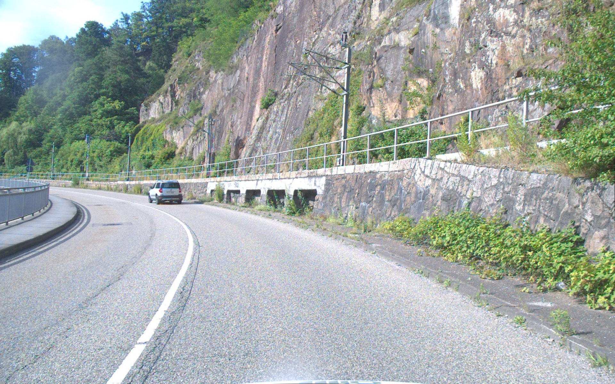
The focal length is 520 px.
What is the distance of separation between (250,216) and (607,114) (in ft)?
67.9

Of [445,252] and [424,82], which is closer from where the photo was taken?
[445,252]

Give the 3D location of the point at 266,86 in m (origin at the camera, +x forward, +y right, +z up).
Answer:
(58.06, -5.24, 11.00)

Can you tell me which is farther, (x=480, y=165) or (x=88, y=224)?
(x=88, y=224)

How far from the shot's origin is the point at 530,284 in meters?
7.49

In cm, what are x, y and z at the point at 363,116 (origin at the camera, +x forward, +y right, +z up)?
(3482, 342, 469)

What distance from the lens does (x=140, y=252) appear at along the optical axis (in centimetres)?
1296

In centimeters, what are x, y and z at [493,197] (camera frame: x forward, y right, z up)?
(1032, 362, -16)

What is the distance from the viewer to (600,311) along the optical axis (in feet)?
20.0

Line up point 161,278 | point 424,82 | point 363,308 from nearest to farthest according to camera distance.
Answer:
point 363,308
point 161,278
point 424,82

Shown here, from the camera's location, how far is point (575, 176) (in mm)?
7985

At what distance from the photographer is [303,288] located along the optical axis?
319 inches

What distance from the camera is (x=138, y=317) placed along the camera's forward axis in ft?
21.0

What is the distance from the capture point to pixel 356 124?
113ft

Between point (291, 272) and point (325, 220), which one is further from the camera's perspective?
point (325, 220)

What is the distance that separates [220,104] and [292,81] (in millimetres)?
19353

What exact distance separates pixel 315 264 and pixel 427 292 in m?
3.34

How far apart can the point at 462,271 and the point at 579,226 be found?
211 cm

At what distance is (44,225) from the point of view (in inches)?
744

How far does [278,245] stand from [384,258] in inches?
142

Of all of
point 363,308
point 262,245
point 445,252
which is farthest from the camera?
point 262,245

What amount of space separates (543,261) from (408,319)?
2.45 metres

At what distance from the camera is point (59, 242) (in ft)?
51.1
